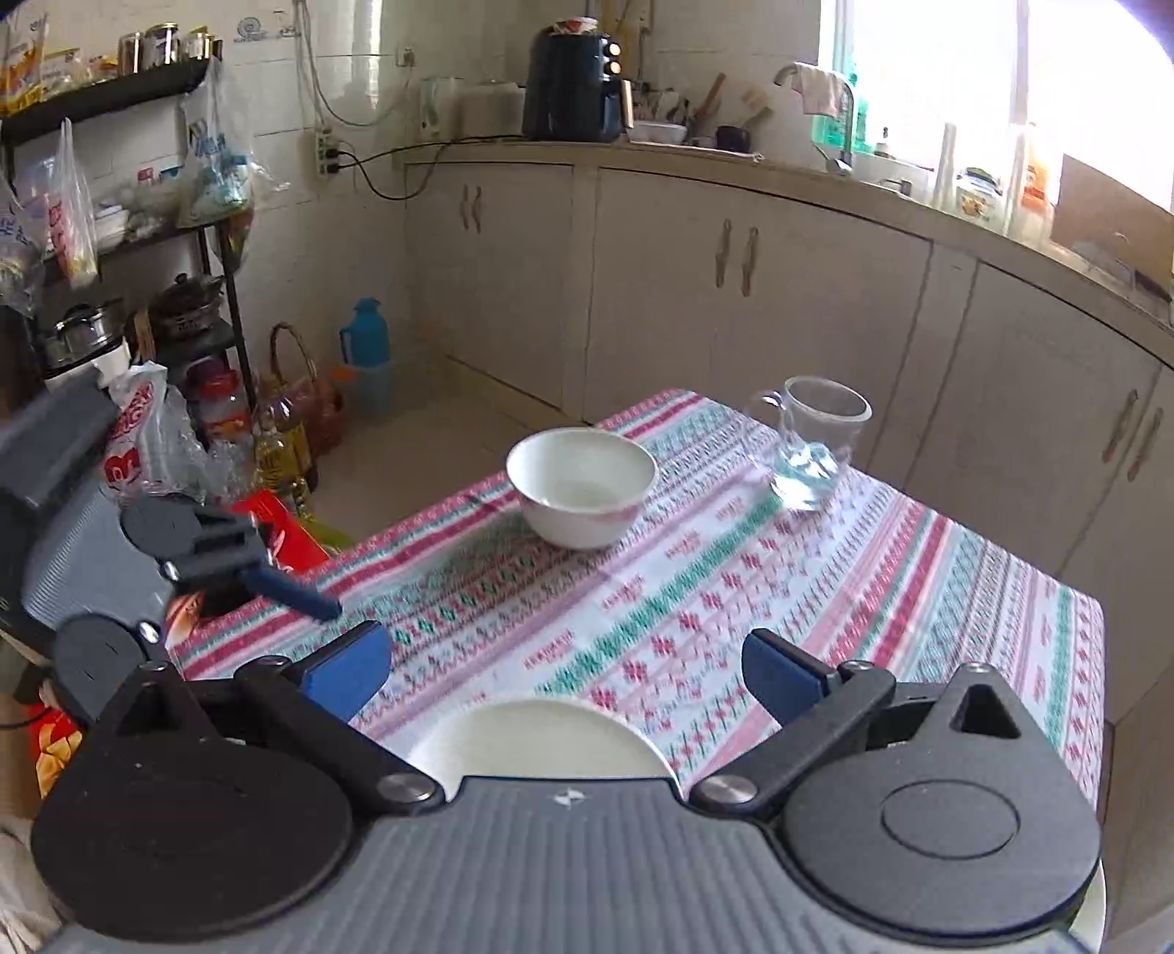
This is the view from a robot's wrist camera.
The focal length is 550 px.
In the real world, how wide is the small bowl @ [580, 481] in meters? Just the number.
0.108

